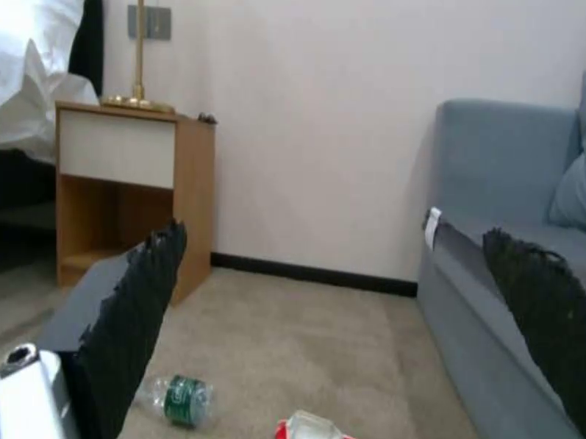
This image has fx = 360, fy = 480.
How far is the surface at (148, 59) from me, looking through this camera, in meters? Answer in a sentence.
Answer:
Relative to the camera, the surface at (148, 59) sits at a depth of 1.479 m.
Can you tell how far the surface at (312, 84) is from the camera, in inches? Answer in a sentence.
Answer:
The distance from the camera to the surface at (312, 84) is 55.5 in.
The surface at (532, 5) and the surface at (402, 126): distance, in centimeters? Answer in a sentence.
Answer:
The distance of the surface at (532, 5) from the surface at (402, 126) is about 55.0 cm.
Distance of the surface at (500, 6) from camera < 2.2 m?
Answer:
yes
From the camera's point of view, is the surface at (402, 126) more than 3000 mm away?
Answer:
no
